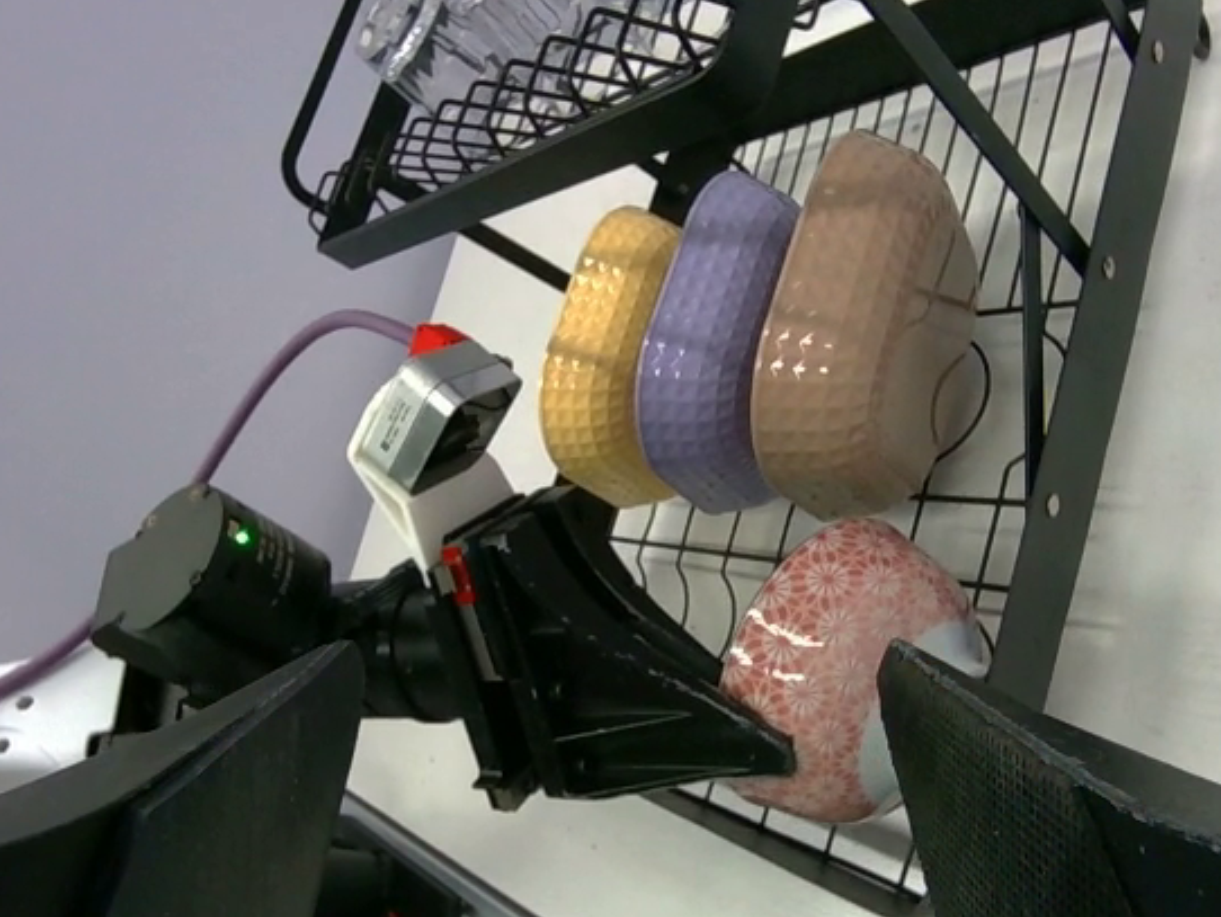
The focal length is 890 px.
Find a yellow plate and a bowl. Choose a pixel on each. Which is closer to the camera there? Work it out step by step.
Yellow plate: at (589, 379), depth ≈ 41.2 cm
Bowl: at (854, 589), depth ≈ 29.8 cm
Compare the depths: 29.8 < 41.2
Closer to the camera: bowl
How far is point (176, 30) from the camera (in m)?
0.80
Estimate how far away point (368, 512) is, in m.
0.95
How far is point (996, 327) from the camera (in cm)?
42.0
